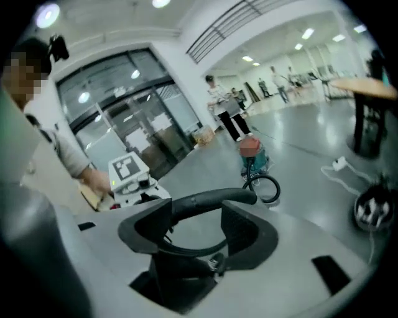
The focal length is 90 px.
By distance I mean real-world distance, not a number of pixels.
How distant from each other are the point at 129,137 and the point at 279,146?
10.661 feet

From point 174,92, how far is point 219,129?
7.248 feet

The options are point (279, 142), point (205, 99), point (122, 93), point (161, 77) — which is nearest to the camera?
point (279, 142)

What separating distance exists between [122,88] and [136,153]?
6.172ft

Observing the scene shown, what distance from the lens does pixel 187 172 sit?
220.5 cm

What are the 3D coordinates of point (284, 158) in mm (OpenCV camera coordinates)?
(1237, 46, 1039)

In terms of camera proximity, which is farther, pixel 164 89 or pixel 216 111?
pixel 164 89

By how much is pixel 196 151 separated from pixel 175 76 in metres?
2.752

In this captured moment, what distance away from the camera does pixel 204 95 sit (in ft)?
10.814

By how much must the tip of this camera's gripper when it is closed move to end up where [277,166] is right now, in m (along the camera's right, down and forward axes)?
(1.085, 0.098, 0.914)

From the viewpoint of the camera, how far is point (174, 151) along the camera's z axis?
114.19 inches

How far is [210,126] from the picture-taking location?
3.449m

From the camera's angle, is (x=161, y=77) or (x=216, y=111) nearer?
(x=216, y=111)

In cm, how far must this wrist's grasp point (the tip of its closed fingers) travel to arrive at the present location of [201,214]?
118.8

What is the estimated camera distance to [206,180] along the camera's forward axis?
1.585 metres

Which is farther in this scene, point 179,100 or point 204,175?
point 179,100

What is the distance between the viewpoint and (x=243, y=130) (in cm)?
199.2

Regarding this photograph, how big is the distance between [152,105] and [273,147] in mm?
3143

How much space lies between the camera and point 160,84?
2.591m

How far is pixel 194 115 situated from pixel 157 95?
4.936ft

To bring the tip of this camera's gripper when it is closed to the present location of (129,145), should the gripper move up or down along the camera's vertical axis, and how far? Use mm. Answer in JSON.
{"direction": "up", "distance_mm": 289}

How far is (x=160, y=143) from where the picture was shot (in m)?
2.645

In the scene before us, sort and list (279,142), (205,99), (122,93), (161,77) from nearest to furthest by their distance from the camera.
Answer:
(279,142) < (122,93) < (161,77) < (205,99)

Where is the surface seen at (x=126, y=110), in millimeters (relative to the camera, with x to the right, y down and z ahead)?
(-1871, -1178, 2045)

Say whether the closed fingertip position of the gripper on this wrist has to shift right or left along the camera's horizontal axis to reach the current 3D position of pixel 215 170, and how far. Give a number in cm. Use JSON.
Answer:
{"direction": "right", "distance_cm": 35.6}

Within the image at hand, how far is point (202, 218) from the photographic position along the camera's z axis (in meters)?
1.016

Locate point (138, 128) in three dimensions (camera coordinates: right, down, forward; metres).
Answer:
(-1.578, -0.714, 2.246)
